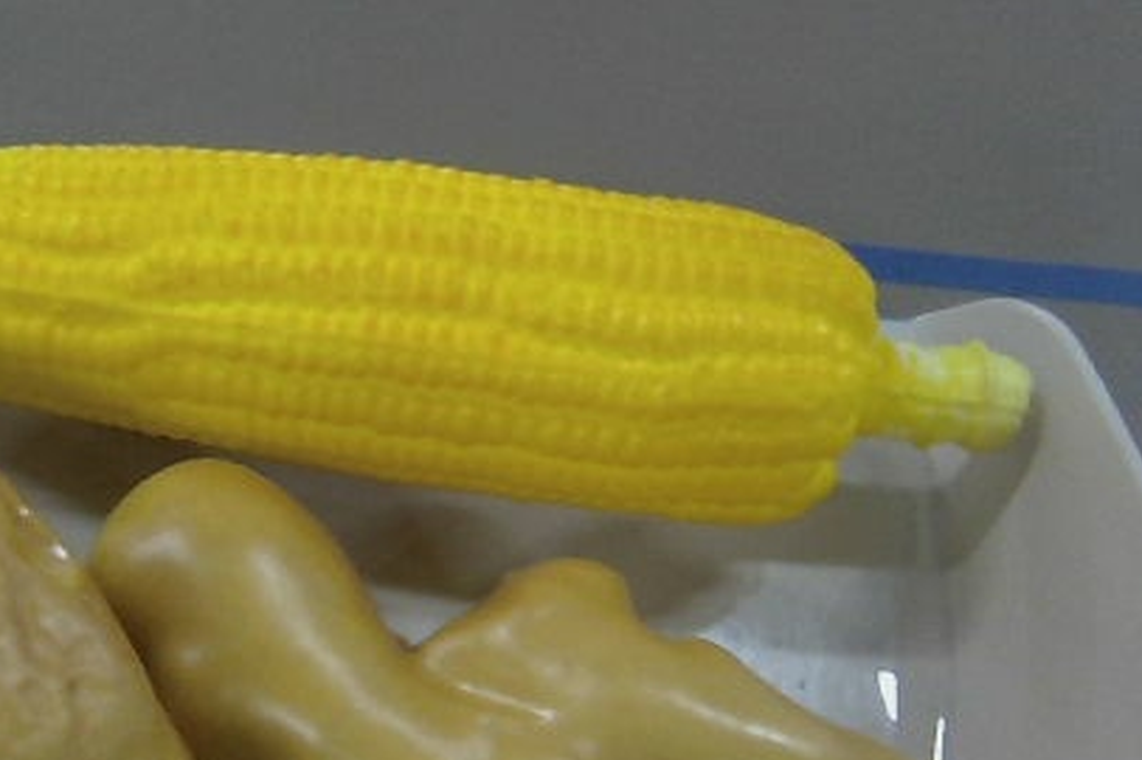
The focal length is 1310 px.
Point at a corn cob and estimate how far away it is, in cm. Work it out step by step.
Pixel: (355, 313)
Endpoints: (348, 468), (390, 161)
Size in pixels = sqrt((390 - 348)^2 + (468 - 161)^2) = 310 px
True size: about 4.5 cm
Depth = focal length * true size / size in pixels = 1310 * 4.5 / 310 = 19.0 cm
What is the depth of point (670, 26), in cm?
30.5
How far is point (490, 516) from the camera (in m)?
0.228
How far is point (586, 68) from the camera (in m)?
0.294
